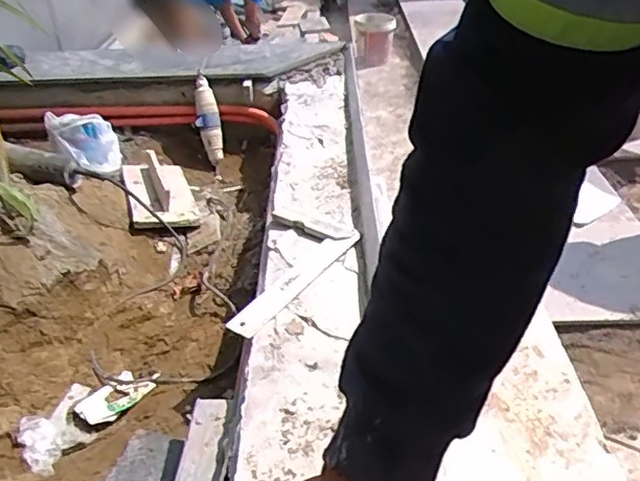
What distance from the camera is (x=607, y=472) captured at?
105.3 centimetres

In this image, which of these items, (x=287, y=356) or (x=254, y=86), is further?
(x=254, y=86)

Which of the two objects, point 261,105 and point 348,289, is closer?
point 348,289

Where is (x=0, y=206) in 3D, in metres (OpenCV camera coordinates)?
(-0.498, -0.053, 0.923)

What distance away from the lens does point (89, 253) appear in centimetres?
102.2

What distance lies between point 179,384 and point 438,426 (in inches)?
23.26

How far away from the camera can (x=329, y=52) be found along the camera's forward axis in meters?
1.602

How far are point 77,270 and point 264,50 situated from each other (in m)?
0.815

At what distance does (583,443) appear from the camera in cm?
109.6

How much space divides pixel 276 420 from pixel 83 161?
0.935m

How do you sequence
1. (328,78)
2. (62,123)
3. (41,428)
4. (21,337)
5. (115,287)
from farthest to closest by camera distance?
(328,78)
(62,123)
(115,287)
(21,337)
(41,428)

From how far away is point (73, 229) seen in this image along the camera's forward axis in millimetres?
1029

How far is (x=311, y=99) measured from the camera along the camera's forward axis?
4.552 ft

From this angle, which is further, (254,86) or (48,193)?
(254,86)

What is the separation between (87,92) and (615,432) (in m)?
1.793

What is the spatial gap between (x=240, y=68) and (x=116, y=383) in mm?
919

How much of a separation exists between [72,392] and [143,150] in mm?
823

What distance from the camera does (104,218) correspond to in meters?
1.133

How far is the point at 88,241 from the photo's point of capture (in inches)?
40.83

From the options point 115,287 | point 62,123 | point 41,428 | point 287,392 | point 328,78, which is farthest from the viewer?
point 328,78

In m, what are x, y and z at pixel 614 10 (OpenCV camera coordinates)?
(0.112, -0.087, 0.226)

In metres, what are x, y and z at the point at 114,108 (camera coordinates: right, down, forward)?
(-0.531, -0.342, 1.530)

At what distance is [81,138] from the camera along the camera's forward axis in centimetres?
131.9
